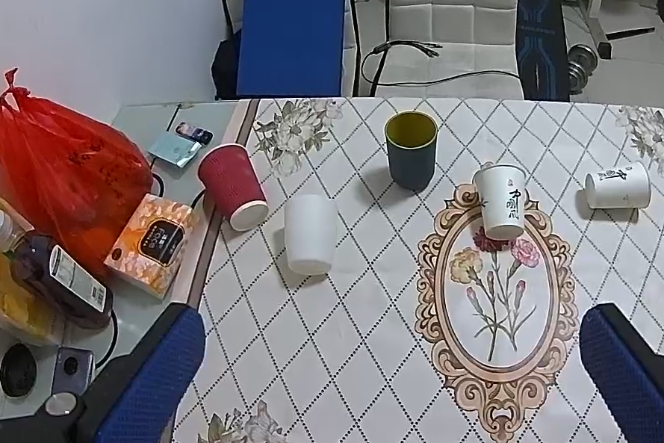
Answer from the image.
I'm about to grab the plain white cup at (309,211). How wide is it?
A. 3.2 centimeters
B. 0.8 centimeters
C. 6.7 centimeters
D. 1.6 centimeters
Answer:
C. 6.7 centimeters
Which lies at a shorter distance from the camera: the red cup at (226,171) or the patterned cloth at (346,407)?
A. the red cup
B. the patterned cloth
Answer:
B. the patterned cloth
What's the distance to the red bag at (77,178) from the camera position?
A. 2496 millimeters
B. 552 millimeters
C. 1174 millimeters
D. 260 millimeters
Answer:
B. 552 millimeters
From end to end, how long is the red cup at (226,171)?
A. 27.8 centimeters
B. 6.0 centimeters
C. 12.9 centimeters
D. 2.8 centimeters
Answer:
C. 12.9 centimeters
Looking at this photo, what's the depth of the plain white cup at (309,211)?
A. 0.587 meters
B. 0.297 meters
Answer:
A. 0.587 meters
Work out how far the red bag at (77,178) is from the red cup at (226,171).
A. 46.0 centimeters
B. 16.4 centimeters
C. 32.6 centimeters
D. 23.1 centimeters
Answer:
D. 23.1 centimeters
